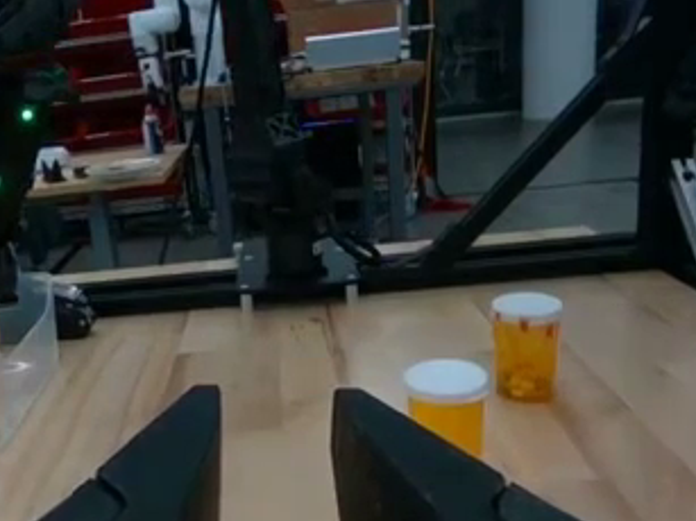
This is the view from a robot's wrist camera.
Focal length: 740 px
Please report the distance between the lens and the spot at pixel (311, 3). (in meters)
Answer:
2.481 meters
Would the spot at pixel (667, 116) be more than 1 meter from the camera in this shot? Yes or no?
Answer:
no
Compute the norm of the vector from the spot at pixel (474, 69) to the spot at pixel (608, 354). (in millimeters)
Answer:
4858 millimeters
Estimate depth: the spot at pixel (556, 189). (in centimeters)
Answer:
378.2 centimeters
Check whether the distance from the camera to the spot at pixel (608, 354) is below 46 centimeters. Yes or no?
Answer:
no
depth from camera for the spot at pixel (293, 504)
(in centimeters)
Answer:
41.8 centimeters
